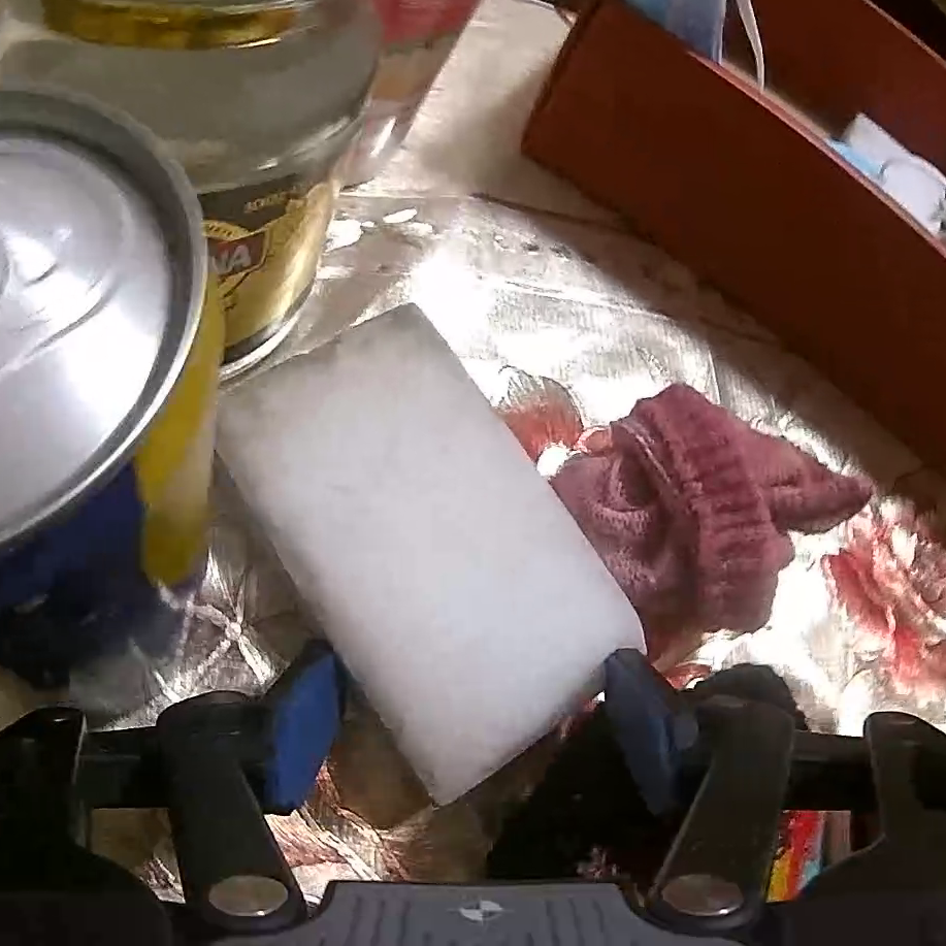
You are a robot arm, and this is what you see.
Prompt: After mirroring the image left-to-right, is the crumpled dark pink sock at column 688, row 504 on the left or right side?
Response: left

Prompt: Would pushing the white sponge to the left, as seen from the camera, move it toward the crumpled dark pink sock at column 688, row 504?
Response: no

